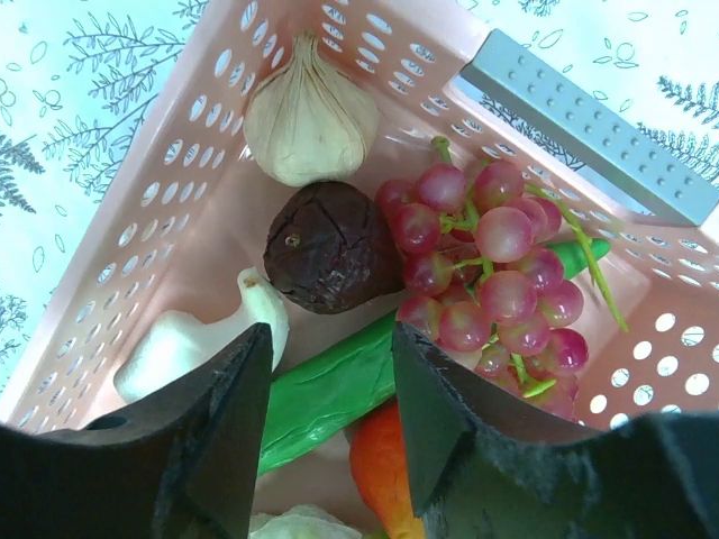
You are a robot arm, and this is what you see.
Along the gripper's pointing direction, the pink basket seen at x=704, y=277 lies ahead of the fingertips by 2.6 centimetres.
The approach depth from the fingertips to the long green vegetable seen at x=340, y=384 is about 1.6 centimetres.
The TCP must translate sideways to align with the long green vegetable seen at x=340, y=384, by 0.4 centimetres to the right.
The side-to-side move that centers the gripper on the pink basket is 13.1 centimetres to the right.
